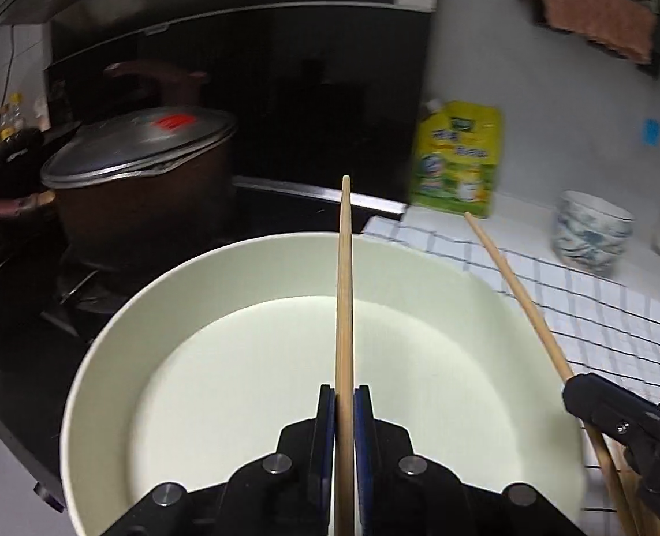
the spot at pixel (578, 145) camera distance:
42.6 cm.
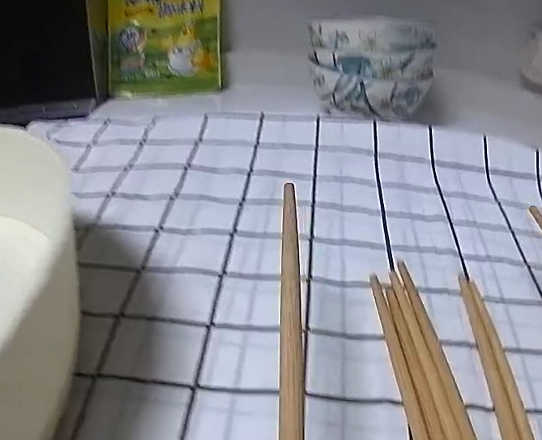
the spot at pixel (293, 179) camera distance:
35.9 cm.
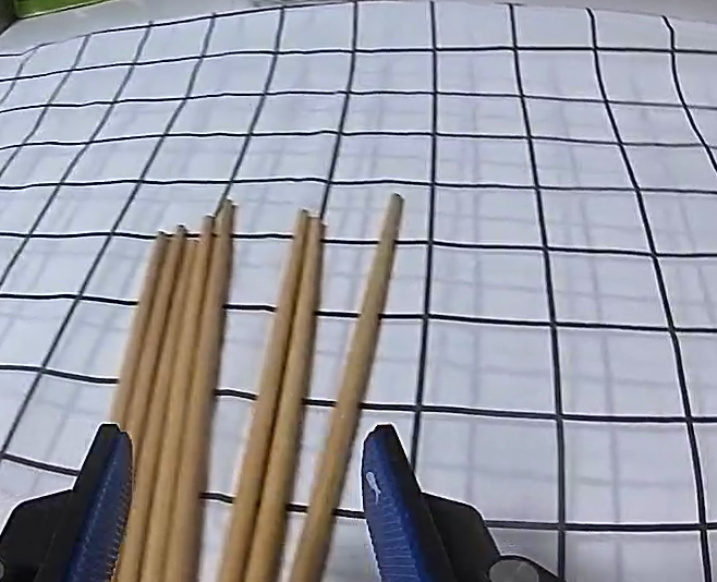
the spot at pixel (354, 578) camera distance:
17.8 cm.
